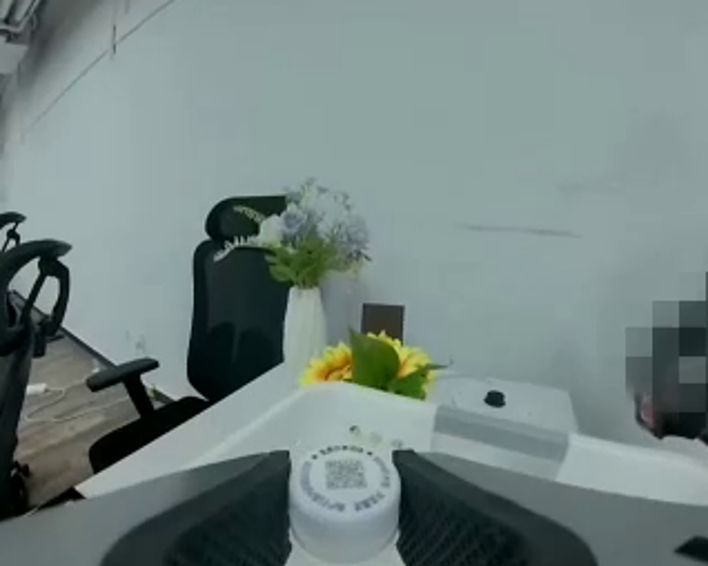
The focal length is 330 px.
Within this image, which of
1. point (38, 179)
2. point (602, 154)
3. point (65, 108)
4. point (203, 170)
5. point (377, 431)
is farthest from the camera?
point (38, 179)

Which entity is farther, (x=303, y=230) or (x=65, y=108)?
(x=65, y=108)

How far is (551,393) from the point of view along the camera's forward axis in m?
0.61

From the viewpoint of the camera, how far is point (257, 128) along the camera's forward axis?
112.0 centimetres

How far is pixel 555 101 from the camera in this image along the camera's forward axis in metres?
0.69

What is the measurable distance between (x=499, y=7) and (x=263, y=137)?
0.83 m

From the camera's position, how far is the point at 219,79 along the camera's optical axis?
3.831 feet

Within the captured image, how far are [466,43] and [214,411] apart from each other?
3.385 feet

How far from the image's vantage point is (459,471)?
0.296ft

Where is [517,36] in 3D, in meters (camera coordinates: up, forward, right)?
(0.616, 0.694, 0.414)

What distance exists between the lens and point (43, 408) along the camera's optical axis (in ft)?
5.21

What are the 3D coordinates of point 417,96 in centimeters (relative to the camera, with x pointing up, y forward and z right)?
(50.7, 84.6, 17.5)

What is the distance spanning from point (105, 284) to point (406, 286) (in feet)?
6.83

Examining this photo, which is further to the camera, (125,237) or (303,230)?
(125,237)

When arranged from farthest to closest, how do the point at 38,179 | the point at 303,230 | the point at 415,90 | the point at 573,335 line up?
the point at 38,179
the point at 415,90
the point at 573,335
the point at 303,230

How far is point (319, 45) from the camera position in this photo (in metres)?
0.95

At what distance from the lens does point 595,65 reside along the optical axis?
0.63 m

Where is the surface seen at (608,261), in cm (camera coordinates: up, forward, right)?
(5.2, 70.0, 60.9)

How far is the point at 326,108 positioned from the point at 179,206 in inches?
33.40

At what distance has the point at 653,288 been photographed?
2.153 ft

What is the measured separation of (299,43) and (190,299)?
1177 millimetres

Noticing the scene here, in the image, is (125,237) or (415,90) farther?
(125,237)

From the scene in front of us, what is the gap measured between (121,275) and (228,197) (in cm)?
113.3
